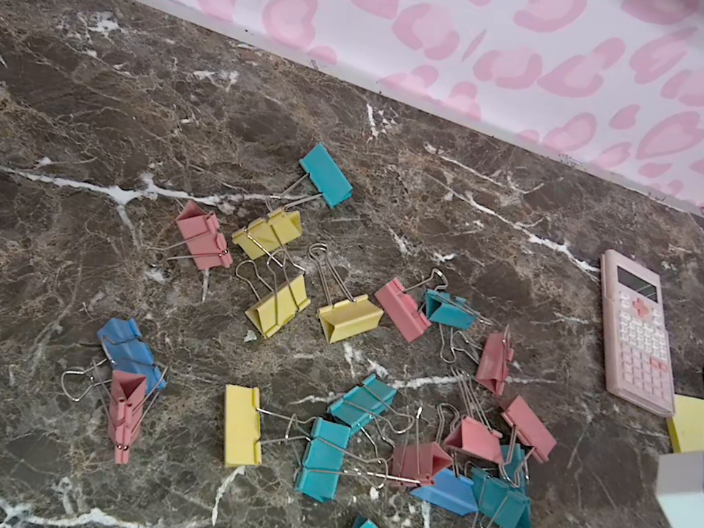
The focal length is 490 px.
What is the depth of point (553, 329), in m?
0.50
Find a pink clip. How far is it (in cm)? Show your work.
Position in the image: (396, 302)
Edge pixels: (385, 285), (421, 335)
Apparent span = sqrt((421 - 385)**2 + (335 - 285)**2) = 62 px
True span ~ 5.0 cm
Depth = focal length * true span / apparent span = 490 * 5.0 / 62 = 39.5 cm
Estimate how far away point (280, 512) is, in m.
0.34
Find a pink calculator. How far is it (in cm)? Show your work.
Position in the image: (634, 320)
Edge pixels: (633, 261), (641, 406)
Apparent span = sqrt((641 - 633)**2 + (406 - 261)**2) = 145 px
True span ~ 16.2 cm
Depth = focal length * true span / apparent span = 490 * 16.2 / 145 = 54.7 cm
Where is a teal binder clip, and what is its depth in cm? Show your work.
Position in the image: (445, 309)
Edge pixels: (424, 303), (477, 317)
Apparent span = sqrt((477 - 424)**2 + (317 - 303)**2) = 55 px
True span ~ 5.1 cm
Depth = focal length * true span / apparent span = 490 * 5.1 / 55 = 45.4 cm
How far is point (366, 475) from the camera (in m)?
0.35
